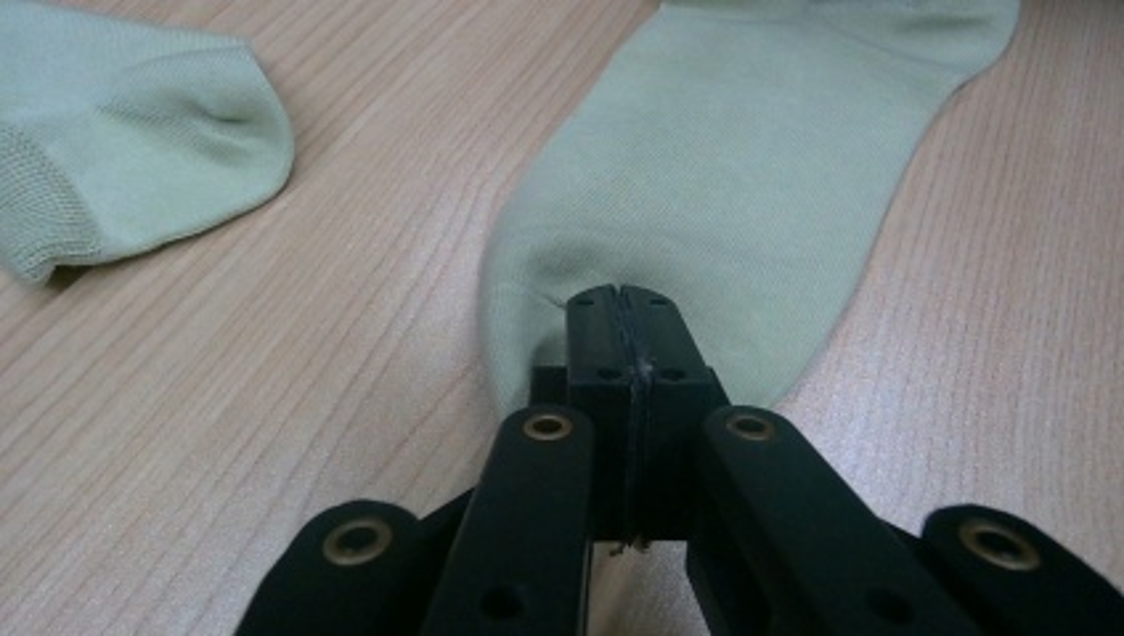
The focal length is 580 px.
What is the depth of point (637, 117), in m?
0.14
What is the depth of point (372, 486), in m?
0.10
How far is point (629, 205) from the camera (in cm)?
11.8
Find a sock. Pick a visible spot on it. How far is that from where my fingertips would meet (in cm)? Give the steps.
Where the fingertips would meet: at (611, 356), depth ≈ 11.4 cm
Sock: at (703, 192), depth ≈ 13.3 cm
Ahead = object depth − fingertip depth = 13.3 − 11.4 = 1.9 cm
Right of the fingertips ≈ 2.3 cm
Down from the fingertips ≈ -3.7 cm
Total distance = √(ahead² + right² + down²) = √(1.9² + 2.3² + (-3.7)²) = 4.8 cm
